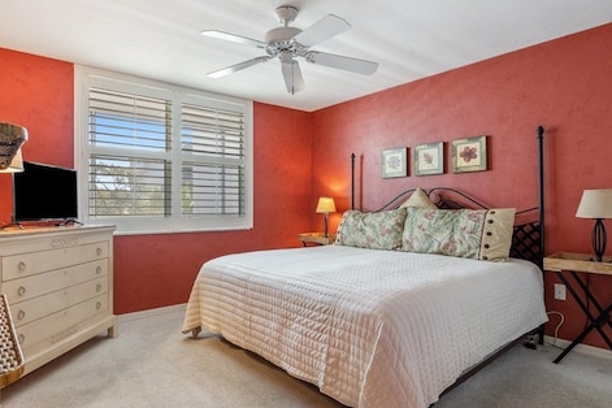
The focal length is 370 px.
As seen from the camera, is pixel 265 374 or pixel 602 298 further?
pixel 602 298

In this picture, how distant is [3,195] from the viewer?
2.90 meters

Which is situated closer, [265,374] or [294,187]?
[265,374]

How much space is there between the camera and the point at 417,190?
3.96m

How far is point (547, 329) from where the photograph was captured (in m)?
3.23

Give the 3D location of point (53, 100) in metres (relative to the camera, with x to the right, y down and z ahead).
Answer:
(-2.31, -0.95, 3.19)

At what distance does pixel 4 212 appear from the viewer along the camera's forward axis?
9.55 ft

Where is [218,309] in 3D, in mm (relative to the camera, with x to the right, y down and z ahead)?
(-678, 813, 2795)

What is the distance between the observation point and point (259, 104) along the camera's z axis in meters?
4.77

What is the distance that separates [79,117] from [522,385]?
13.6 ft

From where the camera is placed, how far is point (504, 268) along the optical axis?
110 inches

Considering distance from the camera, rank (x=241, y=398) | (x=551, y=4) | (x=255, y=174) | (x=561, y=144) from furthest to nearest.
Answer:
(x=255, y=174) > (x=561, y=144) > (x=551, y=4) > (x=241, y=398)

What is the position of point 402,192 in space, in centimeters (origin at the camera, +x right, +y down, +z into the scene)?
(106, -13, 426)

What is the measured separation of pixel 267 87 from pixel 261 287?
253cm

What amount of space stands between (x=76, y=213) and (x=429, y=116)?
3.58 m

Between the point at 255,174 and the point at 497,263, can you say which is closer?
the point at 497,263

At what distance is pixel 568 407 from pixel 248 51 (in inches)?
130

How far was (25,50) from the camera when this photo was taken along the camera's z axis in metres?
2.98

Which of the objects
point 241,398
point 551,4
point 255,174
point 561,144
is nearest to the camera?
point 241,398

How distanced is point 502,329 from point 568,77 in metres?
2.10

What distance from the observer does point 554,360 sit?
9.40 feet

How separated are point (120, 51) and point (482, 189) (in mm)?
3539

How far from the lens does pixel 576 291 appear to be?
10.2 ft
